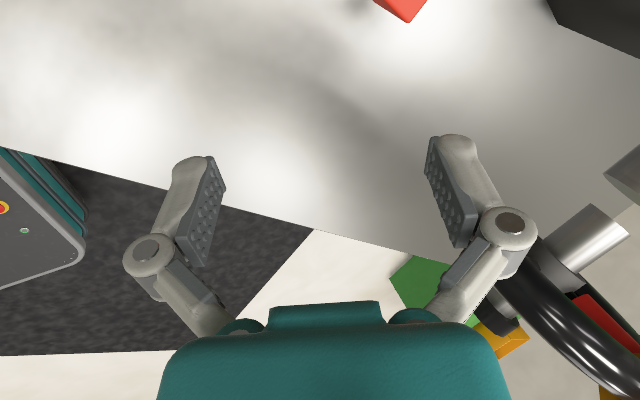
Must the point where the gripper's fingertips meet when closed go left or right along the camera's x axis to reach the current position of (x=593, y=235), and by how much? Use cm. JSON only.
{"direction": "right", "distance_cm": 18.6}

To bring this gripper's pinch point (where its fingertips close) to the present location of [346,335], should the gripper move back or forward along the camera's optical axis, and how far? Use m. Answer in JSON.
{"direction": "back", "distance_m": 0.060}

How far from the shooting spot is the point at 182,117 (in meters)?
0.292

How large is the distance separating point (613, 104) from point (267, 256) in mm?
1596

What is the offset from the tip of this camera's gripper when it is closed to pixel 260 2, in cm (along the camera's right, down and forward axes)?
(-4.4, -13.1, 13.5)

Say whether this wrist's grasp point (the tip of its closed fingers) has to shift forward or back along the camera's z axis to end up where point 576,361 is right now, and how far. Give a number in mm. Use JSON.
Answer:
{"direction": "forward", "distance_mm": 66}

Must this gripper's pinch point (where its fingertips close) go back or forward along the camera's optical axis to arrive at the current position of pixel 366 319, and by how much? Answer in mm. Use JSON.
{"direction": "back", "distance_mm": 56}

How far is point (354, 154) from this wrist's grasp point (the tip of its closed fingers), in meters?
0.281

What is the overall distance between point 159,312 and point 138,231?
644 millimetres

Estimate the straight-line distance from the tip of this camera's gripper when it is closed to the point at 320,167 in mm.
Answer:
272

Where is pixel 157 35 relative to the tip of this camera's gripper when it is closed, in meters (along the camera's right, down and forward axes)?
(-0.115, -0.102, 0.126)

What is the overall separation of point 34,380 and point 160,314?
0.776m

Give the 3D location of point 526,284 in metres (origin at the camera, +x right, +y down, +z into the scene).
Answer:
(0.113, 0.046, 0.191)

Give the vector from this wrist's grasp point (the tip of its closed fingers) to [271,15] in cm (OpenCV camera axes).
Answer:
(-3.7, -12.6, 14.4)

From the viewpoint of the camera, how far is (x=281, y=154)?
35.7 centimetres

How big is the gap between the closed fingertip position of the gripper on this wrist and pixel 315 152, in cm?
25.6

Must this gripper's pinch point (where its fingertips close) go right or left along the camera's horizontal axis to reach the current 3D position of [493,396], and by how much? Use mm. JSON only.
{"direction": "right", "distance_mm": 25}

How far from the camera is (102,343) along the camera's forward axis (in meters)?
1.867

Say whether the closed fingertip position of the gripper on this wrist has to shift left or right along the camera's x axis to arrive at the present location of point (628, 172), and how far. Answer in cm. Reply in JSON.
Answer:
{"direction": "right", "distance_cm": 19.9}

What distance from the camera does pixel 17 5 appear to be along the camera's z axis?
0.208 m
